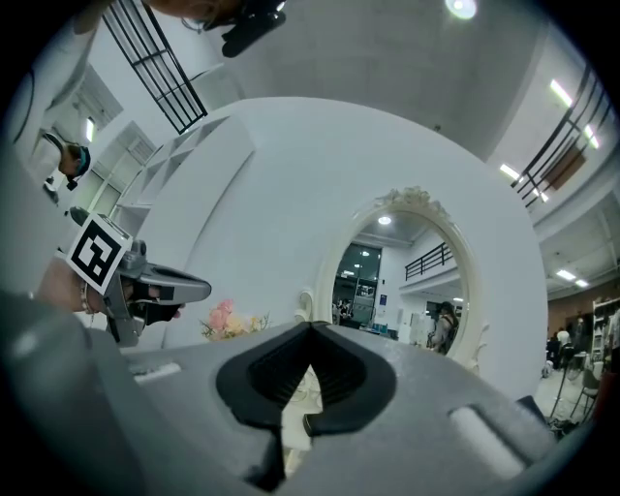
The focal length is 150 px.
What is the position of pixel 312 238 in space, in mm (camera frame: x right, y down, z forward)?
(4, -29, 505)

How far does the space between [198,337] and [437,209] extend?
1.001 metres

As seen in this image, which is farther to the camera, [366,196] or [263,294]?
[366,196]

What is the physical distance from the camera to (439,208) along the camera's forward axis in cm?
42.5

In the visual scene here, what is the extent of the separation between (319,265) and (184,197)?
0.609 meters

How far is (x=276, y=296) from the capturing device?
0.443m

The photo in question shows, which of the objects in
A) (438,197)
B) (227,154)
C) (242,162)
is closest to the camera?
(438,197)

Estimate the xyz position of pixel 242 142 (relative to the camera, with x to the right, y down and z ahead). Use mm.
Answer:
(-395, -600, 692)

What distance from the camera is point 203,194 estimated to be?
567mm

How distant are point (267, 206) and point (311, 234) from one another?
23.5cm

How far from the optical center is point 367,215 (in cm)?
46.2

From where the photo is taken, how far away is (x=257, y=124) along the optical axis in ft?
3.297

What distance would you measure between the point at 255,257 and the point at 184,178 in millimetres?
446

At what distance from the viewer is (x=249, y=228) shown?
56.0 centimetres

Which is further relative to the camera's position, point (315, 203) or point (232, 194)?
point (232, 194)

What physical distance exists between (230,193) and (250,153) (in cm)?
33.5

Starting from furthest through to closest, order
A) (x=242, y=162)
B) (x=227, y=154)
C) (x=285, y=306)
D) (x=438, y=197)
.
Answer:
1. (x=242, y=162)
2. (x=227, y=154)
3. (x=438, y=197)
4. (x=285, y=306)

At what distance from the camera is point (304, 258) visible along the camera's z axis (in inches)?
18.96

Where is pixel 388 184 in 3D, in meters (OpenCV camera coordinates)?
(0.334, -0.270, 0.560)

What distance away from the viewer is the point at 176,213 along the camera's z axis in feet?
1.501

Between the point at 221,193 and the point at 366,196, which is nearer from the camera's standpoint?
the point at 366,196

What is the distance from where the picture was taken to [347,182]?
1.924ft

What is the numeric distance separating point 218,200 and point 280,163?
375 millimetres
